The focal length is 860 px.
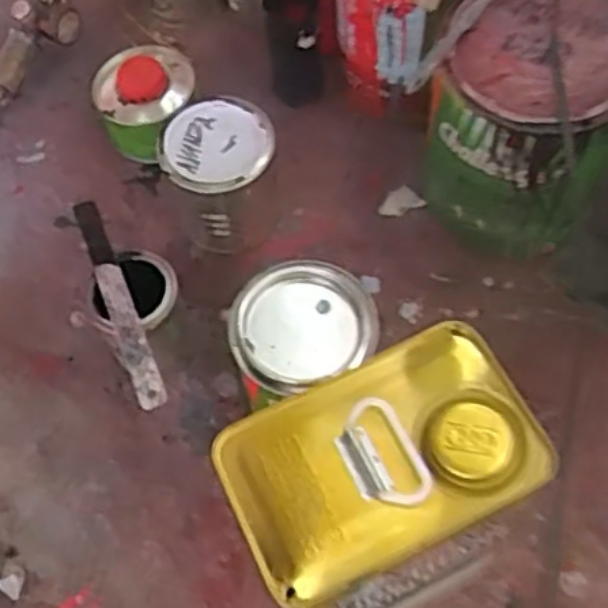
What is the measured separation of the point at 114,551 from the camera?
0.698 metres

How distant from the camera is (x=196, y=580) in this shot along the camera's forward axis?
68.8cm

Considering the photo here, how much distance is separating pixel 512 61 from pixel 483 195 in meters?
0.115

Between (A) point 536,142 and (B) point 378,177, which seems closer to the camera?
(A) point 536,142

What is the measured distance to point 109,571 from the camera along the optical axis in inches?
27.26

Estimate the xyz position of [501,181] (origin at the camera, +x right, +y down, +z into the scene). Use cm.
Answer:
(16.5, -10.3, 71.3)

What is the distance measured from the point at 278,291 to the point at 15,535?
11.75 inches

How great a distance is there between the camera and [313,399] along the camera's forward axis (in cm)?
49.1

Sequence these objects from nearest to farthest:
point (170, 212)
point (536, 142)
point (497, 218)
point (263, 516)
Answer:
point (263, 516), point (536, 142), point (497, 218), point (170, 212)

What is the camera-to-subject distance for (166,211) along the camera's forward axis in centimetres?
84.8

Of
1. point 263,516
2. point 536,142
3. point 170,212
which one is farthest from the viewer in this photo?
point 170,212

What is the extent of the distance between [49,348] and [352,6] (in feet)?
1.368

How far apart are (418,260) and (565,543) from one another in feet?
0.911

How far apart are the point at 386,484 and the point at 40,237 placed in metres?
0.518

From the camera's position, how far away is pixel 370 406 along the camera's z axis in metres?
0.487

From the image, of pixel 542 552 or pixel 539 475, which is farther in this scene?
pixel 542 552

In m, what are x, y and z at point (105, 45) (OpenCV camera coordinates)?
(-0.233, -0.304, 0.997)

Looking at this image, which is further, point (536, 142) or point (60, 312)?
point (60, 312)

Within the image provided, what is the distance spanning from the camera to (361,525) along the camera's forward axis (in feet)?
1.492

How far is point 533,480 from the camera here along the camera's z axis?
0.468 meters

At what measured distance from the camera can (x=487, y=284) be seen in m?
0.799

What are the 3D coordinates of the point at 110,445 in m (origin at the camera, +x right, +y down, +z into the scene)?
(-0.166, 0.121, 0.741)

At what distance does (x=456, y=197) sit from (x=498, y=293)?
10.2 cm
